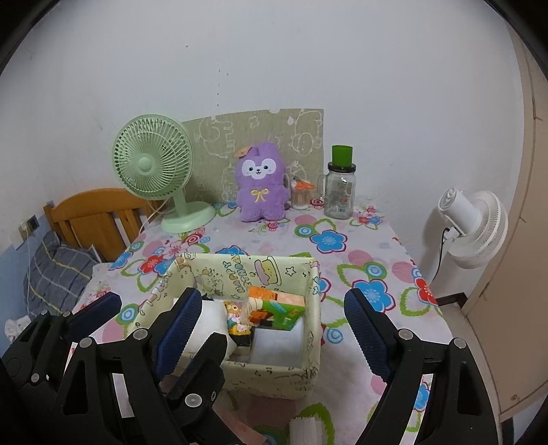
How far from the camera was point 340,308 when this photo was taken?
1.018 feet

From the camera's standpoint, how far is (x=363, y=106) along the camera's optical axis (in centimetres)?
50.3

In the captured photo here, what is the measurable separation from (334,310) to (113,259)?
1.069 metres

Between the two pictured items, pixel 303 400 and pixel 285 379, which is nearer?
pixel 285 379

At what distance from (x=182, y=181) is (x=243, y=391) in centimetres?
45.7

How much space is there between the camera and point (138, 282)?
384mm

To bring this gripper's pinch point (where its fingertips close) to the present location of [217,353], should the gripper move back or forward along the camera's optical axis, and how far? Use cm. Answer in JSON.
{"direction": "back", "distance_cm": 3.2}

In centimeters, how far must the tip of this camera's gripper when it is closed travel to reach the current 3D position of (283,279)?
15.7

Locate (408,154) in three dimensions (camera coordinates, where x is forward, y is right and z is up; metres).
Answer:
(0.563, 0.456, 0.269)

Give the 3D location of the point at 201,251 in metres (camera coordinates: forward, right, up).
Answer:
(0.472, -0.164, -0.039)

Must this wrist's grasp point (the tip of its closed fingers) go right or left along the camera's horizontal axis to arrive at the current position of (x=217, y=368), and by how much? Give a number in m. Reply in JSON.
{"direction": "left", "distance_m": 0.029}

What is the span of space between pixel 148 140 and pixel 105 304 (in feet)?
1.306

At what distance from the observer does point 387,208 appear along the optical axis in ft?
2.216

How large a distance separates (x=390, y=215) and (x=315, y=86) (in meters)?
0.509

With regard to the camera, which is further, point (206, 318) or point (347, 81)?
point (347, 81)

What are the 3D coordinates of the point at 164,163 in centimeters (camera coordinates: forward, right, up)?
(41.1, -24.3, 16.0)

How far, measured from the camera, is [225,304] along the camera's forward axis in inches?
11.44

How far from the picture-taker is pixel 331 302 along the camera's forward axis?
1.057 ft

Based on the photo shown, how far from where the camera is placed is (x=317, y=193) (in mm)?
653

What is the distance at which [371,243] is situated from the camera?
44.8 centimetres

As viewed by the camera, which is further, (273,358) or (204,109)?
(204,109)

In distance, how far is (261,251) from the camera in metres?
0.457

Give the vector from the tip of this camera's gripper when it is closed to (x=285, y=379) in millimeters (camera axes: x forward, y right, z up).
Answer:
(19, 10, -86)

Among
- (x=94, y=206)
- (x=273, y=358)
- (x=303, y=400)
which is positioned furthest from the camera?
(x=94, y=206)

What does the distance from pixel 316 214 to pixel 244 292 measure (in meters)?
0.347

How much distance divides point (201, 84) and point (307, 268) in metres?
0.603

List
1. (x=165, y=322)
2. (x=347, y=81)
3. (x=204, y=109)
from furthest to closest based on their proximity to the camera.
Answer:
(x=204, y=109)
(x=347, y=81)
(x=165, y=322)
